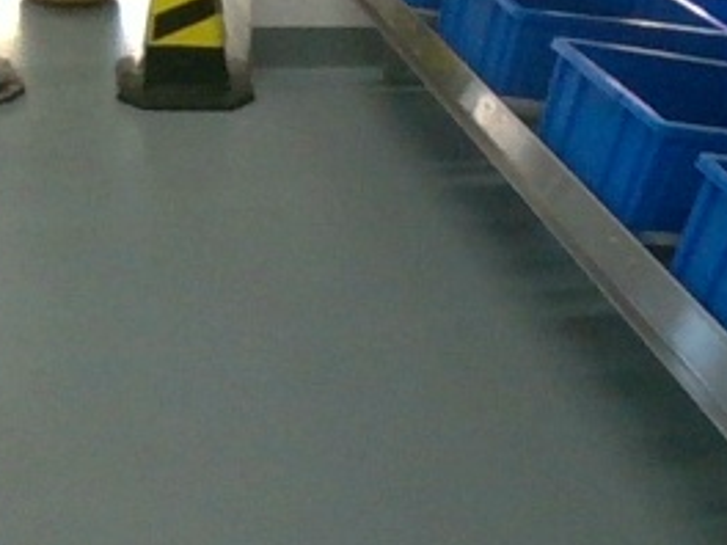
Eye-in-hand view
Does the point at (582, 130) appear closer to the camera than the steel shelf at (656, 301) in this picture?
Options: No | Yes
No
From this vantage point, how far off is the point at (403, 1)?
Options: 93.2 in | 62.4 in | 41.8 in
93.2 in
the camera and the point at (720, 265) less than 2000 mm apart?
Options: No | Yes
Yes
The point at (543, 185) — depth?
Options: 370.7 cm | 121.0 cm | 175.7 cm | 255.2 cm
175.7 cm
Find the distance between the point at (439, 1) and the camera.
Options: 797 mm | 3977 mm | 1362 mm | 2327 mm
2327 mm
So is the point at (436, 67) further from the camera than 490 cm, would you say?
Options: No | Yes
No
